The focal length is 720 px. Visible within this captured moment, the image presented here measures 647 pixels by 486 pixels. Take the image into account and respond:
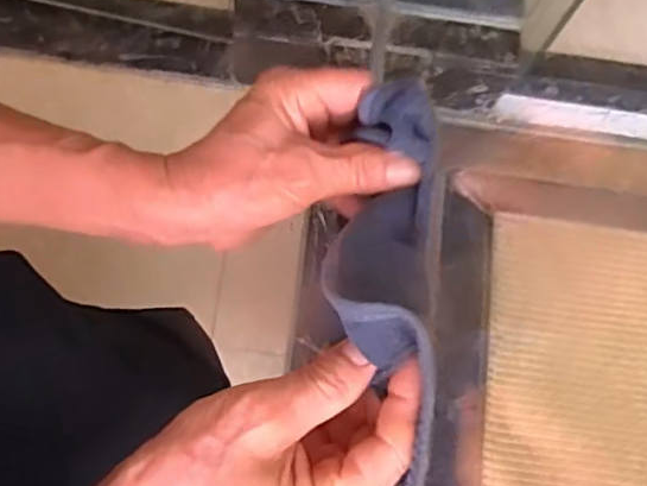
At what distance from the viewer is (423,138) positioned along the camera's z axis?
317mm

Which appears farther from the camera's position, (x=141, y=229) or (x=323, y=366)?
(x=141, y=229)

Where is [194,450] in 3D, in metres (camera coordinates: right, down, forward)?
(-0.048, 0.076, 0.266)

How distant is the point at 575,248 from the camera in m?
0.737

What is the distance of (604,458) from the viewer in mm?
679

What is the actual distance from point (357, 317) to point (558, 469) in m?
0.485

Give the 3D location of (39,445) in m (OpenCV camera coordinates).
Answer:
(-0.171, 0.122, 0.431)

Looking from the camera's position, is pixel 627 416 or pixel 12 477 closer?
pixel 12 477

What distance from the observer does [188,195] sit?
314 millimetres

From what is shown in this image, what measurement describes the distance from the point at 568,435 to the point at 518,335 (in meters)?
0.099

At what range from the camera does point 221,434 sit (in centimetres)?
26.5

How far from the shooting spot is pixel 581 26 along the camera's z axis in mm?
775

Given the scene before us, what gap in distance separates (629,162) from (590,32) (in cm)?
14.3

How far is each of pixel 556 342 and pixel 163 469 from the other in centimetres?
52.1

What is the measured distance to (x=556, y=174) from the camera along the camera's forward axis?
0.758 metres

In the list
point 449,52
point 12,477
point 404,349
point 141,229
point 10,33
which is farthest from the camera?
point 10,33

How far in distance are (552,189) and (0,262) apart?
1.768 ft

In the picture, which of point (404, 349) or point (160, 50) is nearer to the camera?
point (404, 349)

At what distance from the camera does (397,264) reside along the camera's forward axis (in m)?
0.303

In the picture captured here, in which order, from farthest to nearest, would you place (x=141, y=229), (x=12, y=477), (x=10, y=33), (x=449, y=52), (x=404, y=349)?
1. (x=10, y=33)
2. (x=449, y=52)
3. (x=12, y=477)
4. (x=141, y=229)
5. (x=404, y=349)

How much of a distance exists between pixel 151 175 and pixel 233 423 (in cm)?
11.9

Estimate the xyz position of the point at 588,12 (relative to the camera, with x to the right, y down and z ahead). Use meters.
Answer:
(0.280, -0.244, 0.777)

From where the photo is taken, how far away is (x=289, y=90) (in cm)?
32.1
